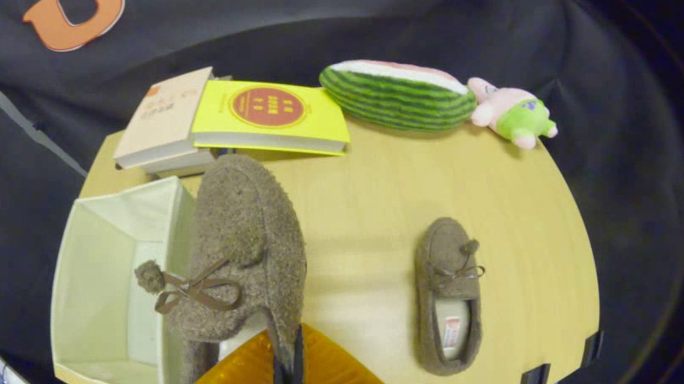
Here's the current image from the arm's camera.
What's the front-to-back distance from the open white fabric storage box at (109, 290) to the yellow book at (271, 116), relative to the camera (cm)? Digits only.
16.9
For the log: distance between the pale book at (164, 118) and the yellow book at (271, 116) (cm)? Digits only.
20.9
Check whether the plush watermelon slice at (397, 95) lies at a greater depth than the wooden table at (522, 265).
Yes
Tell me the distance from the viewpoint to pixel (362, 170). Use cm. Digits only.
49.1
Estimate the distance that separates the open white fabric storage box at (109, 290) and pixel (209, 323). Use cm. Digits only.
37.1
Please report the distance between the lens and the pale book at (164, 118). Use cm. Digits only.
43.1
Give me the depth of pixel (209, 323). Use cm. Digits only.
10.9
